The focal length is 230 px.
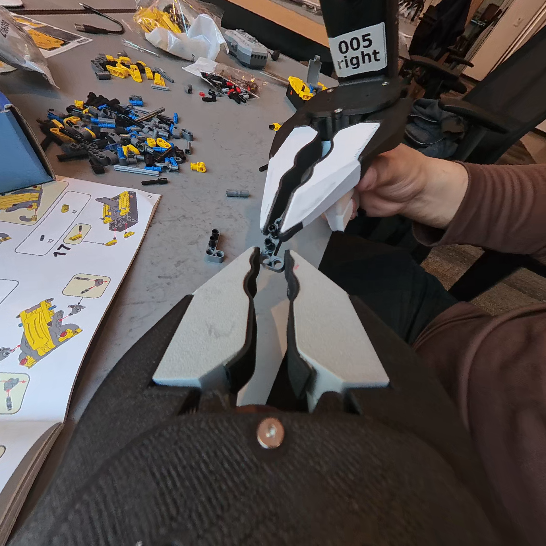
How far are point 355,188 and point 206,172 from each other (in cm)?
16.8

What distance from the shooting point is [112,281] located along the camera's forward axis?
0.157 metres

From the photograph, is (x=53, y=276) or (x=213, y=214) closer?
(x=53, y=276)

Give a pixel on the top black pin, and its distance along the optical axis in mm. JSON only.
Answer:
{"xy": [272, 228], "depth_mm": 140}

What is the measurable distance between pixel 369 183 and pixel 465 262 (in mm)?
1751

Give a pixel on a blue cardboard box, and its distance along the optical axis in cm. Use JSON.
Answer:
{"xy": [17, 153], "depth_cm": 16.7}

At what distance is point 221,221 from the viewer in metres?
0.222

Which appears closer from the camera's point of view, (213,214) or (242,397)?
(242,397)

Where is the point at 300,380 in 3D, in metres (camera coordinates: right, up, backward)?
(0.009, -0.034, -0.073)

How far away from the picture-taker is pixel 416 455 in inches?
1.85

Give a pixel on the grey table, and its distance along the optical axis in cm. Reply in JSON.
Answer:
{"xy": [212, 127], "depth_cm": 31.5}

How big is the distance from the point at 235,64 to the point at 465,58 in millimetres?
6737

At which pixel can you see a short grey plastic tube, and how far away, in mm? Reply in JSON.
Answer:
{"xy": [237, 193], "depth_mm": 242}

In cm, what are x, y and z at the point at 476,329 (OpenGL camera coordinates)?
(22.0, -6.1, -24.8)

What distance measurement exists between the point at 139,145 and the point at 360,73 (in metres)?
0.217

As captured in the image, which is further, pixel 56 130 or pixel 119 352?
pixel 56 130

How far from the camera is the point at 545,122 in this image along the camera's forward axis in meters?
3.934

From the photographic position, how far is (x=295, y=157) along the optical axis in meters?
0.159

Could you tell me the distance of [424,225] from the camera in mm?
310

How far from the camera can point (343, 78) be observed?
0.190 meters

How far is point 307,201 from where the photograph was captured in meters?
0.134
